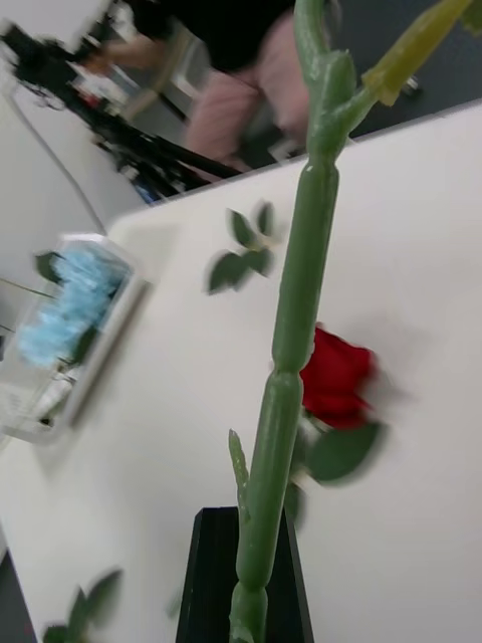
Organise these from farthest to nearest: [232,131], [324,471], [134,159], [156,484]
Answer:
1. [232,131]
2. [134,159]
3. [156,484]
4. [324,471]

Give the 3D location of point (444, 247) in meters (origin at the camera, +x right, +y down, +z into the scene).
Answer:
(0.178, -0.064, 0.335)

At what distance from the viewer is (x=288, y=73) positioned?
1.12 meters

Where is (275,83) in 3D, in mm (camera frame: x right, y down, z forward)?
(118, -711, 1164)

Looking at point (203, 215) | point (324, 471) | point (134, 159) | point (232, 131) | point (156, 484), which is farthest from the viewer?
point (232, 131)

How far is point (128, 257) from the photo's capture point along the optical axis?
703 millimetres

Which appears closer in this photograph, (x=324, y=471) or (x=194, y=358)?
(x=324, y=471)

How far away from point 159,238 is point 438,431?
64.8 cm

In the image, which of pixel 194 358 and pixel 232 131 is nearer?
pixel 194 358

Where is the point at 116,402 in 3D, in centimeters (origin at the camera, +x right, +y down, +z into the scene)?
(-19.0, 12.7, 62.9)

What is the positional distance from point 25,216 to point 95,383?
1841 millimetres

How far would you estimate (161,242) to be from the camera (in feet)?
2.56

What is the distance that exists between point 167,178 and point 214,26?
1.582 ft

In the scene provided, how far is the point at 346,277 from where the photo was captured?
39.8 cm

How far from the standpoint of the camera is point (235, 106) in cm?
134.2

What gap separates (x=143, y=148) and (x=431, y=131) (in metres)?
0.72

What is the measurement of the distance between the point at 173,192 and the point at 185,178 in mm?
95

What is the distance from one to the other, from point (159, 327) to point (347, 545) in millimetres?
434

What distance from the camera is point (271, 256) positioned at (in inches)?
19.72

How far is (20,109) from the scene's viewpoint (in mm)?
2071

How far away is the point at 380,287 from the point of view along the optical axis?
36.5cm

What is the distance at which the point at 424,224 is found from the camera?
35.9cm

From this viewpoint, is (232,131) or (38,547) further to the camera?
(232,131)
